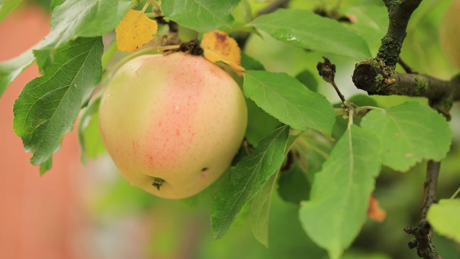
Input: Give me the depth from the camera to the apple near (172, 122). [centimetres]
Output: 34.3 centimetres
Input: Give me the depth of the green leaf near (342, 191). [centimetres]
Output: 28.4 centimetres
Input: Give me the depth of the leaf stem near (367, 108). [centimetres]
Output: 34.4 centimetres
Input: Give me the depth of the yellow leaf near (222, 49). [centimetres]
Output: 39.3 centimetres
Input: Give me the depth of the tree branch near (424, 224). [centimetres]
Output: 34.1 centimetres
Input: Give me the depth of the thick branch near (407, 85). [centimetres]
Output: 36.2 centimetres
